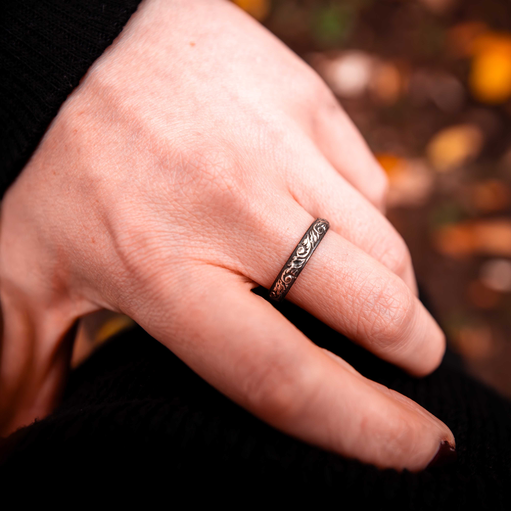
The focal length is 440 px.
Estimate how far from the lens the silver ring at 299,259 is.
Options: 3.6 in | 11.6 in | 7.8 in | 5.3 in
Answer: 3.6 in
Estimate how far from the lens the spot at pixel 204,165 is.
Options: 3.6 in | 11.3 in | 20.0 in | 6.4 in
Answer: 3.6 in
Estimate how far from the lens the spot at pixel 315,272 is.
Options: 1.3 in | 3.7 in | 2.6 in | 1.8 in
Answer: 3.7 in
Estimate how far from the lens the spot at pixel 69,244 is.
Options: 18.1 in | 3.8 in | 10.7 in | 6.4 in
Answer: 3.8 in
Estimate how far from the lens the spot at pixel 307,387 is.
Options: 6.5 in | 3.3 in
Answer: 3.3 in
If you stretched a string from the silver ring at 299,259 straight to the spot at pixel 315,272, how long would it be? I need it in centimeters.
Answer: 0.5 cm
